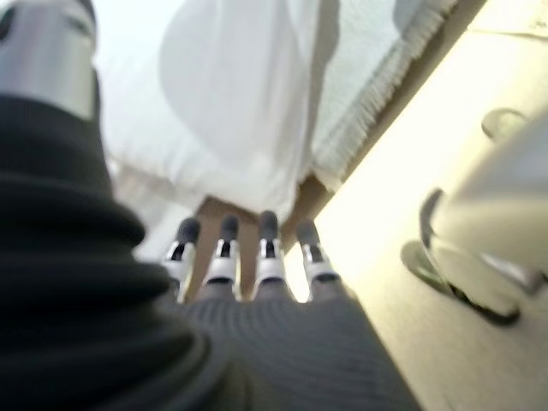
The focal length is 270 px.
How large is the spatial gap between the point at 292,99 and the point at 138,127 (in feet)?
0.663

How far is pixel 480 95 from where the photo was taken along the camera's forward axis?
1.778 ft

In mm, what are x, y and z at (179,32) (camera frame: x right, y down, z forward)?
(-97, -202, 363)

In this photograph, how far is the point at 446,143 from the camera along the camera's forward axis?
0.535 m

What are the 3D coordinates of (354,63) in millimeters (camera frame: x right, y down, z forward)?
(143, -177, 396)

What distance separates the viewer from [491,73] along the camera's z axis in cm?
54.8

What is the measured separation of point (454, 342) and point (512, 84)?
1.556 feet

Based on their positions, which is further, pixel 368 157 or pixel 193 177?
pixel 368 157

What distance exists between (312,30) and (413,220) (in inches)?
14.90

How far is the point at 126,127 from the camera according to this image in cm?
36.4

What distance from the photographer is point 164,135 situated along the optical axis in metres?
0.356

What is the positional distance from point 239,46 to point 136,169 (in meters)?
0.221

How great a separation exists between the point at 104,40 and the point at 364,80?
0.375 metres

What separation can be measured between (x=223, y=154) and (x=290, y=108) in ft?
0.341

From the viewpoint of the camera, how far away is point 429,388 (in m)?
0.421

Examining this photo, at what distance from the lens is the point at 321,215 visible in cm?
51.1

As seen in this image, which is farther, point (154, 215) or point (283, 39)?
point (154, 215)

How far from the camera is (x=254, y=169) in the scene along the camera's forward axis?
0.360 m

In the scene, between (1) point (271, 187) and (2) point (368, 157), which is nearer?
(1) point (271, 187)

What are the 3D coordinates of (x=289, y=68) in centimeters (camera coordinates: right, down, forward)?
(4.3, -14.6, 33.9)

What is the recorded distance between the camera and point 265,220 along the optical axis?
0.176m
